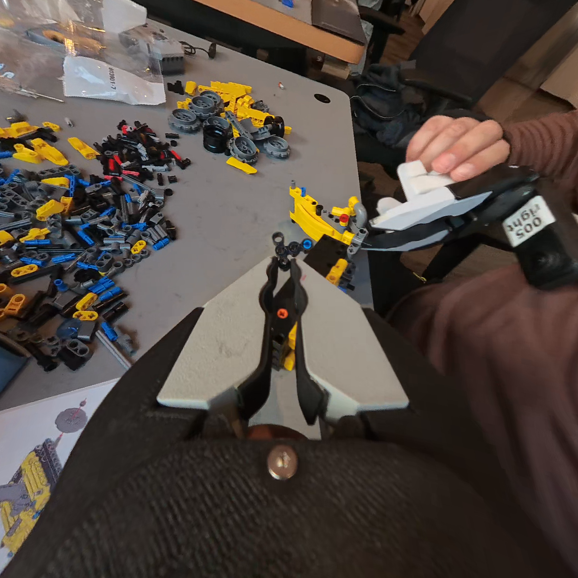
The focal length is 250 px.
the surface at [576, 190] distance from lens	329 millimeters
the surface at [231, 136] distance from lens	351 millimeters
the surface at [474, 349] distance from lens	277 millimeters
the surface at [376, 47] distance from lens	1058 millimeters
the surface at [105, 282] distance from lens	202 millimeters
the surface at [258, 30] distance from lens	497 millimeters
